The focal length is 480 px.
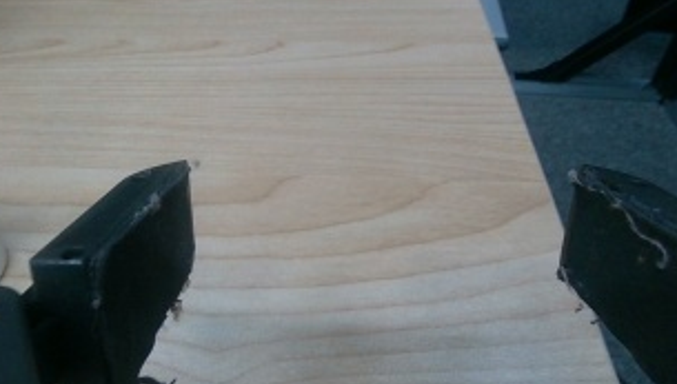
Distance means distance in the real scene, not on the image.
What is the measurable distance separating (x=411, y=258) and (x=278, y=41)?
0.483 ft

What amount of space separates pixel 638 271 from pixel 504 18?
5.391ft

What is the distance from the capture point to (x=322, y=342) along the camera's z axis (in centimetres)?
13.2

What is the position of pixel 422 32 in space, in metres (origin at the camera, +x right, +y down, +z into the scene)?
(0.044, -0.084, 0.251)

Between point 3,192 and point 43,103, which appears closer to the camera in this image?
point 3,192

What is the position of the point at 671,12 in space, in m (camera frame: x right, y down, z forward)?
(0.772, -0.417, 1.104)

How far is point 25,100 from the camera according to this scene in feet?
0.690

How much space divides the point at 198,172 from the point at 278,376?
0.084m

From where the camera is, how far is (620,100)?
1215 millimetres

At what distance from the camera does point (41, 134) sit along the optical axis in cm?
19.4

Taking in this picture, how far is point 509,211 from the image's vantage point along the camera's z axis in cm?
16.4

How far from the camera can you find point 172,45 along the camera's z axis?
0.243 m

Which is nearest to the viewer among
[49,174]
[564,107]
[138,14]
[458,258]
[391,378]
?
[391,378]

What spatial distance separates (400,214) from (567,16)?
1.669 meters

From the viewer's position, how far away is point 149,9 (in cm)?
27.3

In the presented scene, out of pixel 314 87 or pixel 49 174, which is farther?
pixel 314 87

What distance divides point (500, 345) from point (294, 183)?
85 mm

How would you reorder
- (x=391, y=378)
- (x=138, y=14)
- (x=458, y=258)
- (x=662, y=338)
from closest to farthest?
(x=662, y=338), (x=391, y=378), (x=458, y=258), (x=138, y=14)

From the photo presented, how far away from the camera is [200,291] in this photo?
143 mm

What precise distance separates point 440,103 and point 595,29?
1.561m

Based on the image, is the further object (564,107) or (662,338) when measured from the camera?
(564,107)

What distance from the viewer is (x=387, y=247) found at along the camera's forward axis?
0.507 ft

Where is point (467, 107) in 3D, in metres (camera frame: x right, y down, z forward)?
(0.055, -0.036, 0.205)
